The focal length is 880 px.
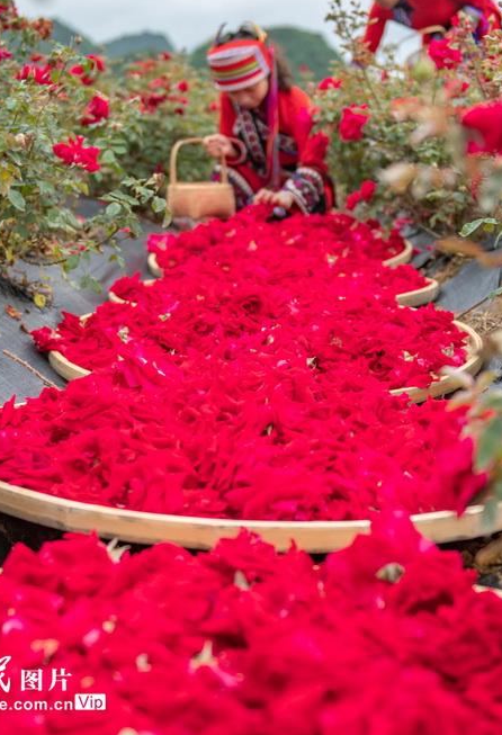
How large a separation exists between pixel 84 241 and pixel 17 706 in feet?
6.21

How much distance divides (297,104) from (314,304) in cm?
210

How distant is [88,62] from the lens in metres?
2.80

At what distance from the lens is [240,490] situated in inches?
51.0

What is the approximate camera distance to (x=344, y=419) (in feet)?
5.23

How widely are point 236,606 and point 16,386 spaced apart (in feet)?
4.02

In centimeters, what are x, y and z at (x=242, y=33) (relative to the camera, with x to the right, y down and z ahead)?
(-4, -157, 409)

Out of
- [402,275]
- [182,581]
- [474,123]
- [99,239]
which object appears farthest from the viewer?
[99,239]

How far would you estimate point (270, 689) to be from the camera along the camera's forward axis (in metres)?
0.87

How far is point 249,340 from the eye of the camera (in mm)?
2107

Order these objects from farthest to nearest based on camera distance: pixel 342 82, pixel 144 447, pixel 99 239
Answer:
pixel 342 82, pixel 99 239, pixel 144 447

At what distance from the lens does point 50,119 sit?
281 cm

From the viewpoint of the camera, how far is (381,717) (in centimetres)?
79

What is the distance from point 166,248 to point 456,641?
8.41 ft

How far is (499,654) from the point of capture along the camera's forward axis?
942 millimetres

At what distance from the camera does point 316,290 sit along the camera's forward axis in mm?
2593

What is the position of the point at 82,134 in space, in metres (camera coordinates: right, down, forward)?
(-0.67, -0.93, 3.48)

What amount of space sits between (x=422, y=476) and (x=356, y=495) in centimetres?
13

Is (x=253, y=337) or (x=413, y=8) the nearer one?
(x=253, y=337)

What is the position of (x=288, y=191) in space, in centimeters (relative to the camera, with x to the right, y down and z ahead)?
(17, -78, 391)

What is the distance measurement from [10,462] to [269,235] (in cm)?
215

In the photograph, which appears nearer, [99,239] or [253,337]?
[253,337]

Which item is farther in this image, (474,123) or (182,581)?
(182,581)
